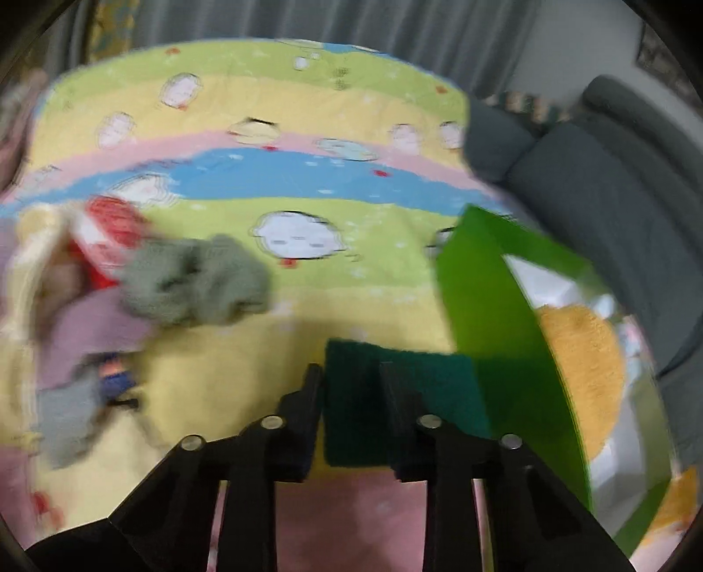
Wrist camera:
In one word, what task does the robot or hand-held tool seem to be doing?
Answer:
Picking
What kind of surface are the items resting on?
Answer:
A colourful cartoon-print sheet
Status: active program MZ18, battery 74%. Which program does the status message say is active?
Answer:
The active program is MZ18.
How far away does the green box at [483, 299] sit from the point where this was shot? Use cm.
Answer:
15.6 cm
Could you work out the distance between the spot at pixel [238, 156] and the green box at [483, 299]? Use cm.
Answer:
32.0 cm
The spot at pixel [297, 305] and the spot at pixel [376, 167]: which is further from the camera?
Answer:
The spot at pixel [376, 167]
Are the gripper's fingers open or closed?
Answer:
The gripper is open, with a gap between its fingers.
